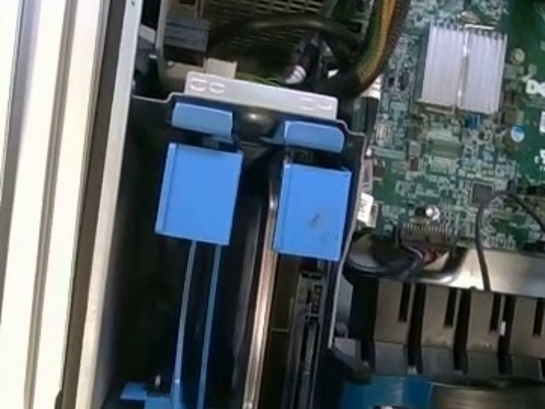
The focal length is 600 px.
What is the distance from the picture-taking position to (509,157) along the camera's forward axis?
1.092 feet

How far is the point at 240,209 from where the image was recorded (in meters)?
0.198

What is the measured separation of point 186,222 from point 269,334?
0.043m

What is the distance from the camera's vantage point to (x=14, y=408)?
31.4cm

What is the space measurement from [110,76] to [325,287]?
0.284ft

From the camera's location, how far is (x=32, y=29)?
323 mm

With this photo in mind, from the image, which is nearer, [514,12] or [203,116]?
[203,116]

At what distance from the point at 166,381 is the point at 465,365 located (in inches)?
4.91

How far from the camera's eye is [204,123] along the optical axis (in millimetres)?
168

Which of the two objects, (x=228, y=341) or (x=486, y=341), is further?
(x=486, y=341)

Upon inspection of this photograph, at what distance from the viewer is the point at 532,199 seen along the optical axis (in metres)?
0.333

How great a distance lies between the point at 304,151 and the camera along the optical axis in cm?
18.0

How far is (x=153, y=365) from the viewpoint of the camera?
0.213 metres

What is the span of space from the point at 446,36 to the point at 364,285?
14.9cm

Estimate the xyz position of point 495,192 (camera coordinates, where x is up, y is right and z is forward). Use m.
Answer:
(0.006, 0.121, 0.322)

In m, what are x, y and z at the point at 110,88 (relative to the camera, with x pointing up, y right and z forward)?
(0.029, -0.041, 0.155)

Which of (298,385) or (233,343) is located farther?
(233,343)

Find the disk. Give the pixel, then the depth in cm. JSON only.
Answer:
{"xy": [287, 325], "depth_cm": 18.0}
